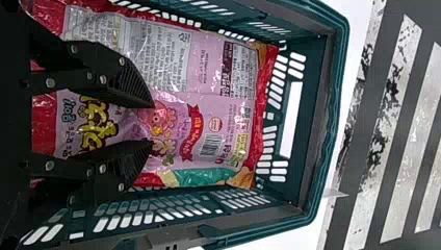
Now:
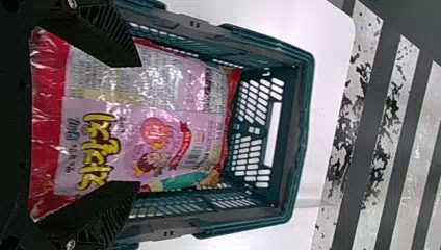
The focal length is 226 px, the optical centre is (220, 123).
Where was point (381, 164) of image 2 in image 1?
[378, 147]
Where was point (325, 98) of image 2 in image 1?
hidden
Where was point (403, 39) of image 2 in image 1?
[406, 18]
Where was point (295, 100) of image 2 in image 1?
[323, 77]
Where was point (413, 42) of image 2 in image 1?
[416, 22]
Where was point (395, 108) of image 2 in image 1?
[395, 91]
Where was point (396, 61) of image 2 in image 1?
[398, 43]
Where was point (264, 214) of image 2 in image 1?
[283, 215]
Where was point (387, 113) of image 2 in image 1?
[387, 96]
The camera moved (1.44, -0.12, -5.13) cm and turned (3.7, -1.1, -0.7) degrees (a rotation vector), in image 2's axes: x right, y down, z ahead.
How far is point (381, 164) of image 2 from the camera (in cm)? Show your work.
Match in image 1: (378, 147)
Lens distortion: small
Without the rotation = (378, 147) rotated by (-3.7, 1.1, 0.7) degrees = (386, 164)
Parallax in x = 386 - 381 = 5 px, too small to triangulate
Depth ~ 213.4 cm
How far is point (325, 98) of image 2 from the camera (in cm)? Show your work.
Match in image 1: hidden, so can't triangulate
Depth ~ 51.9 cm
